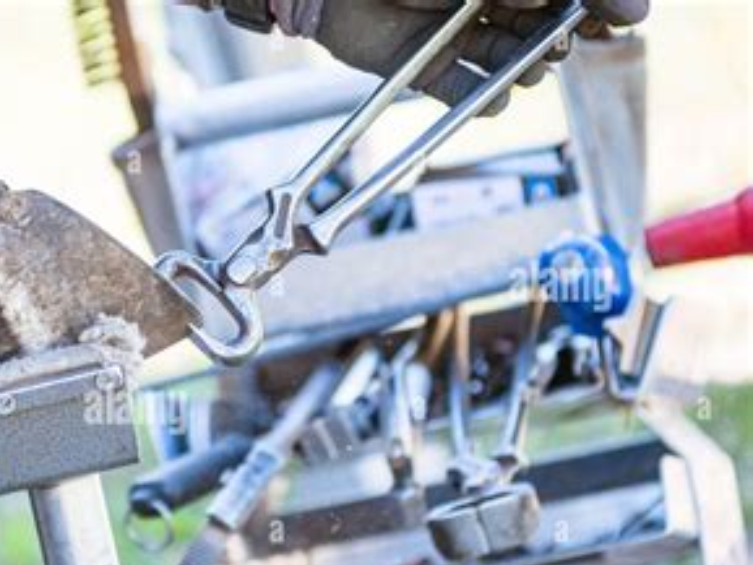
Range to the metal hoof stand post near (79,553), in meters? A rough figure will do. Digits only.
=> 2.5
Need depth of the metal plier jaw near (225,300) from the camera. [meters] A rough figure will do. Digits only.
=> 2.6
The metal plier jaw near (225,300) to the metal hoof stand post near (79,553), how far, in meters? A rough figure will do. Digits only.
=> 0.2
